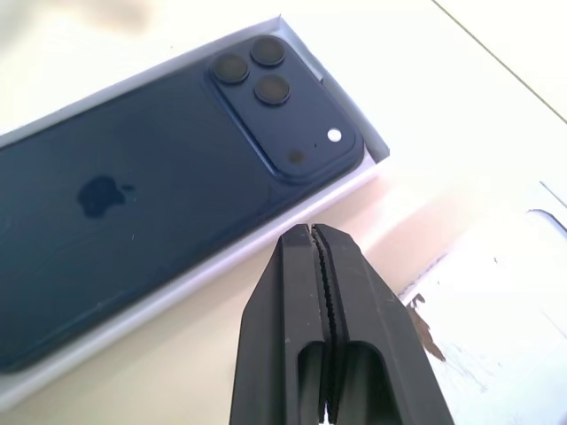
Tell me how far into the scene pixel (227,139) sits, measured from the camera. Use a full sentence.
From the lens, pixel (227,139) is about 13.5 cm away.
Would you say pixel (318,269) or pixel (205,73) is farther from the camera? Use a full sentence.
Between pixel (205,73) and pixel (318,269), the one that lies farther from the camera is pixel (205,73).
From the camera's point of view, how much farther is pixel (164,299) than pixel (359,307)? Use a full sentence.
Behind pixel (359,307), at a greater camera distance, sits pixel (164,299), by 5.4 cm.
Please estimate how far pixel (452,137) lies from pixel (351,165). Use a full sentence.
The real-world distance between pixel (452,137) and pixel (351,165) is approximately 7.0 cm.
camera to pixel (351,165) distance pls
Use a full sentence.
In this image, the depth of pixel (351,165) is roughly 13.8 cm.
